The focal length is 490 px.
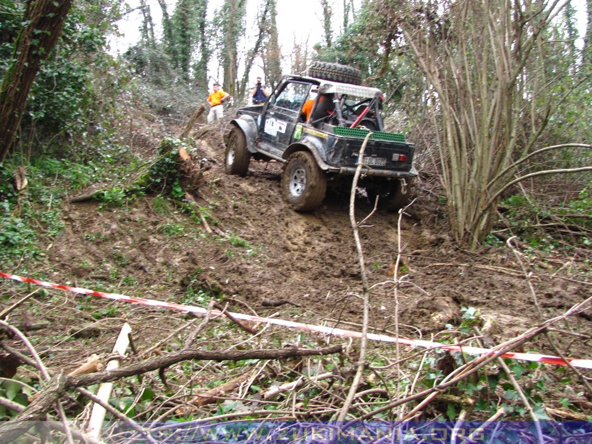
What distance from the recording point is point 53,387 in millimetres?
1951

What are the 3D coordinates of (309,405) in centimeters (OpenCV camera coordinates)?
(7, 93, 248)

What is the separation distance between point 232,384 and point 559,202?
6.73 meters

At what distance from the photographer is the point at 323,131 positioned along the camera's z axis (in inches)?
296

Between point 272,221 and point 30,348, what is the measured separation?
522cm

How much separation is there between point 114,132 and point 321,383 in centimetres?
737

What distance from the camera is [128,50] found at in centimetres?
1900

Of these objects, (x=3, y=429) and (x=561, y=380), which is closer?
(x=3, y=429)

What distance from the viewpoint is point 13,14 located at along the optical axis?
6.96 metres

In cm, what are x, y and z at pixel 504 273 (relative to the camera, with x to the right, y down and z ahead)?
(253, 62, 590)

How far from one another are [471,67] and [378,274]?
3.36 metres

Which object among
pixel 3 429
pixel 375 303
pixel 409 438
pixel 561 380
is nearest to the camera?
pixel 3 429

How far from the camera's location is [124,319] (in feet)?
14.5

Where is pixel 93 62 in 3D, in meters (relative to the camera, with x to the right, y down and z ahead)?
(-3.54, -2.78, 8.52)

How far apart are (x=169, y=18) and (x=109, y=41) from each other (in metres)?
15.3

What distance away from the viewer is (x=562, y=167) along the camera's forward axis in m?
7.95

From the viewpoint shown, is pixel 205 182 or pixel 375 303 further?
pixel 205 182

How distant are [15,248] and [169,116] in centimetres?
1070

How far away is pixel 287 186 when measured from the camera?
317 inches

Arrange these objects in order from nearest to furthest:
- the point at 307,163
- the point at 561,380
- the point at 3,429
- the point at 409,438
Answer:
the point at 3,429, the point at 409,438, the point at 561,380, the point at 307,163

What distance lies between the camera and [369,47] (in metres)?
9.95

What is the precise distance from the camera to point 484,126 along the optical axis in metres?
6.56

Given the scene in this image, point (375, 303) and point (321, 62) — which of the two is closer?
point (375, 303)
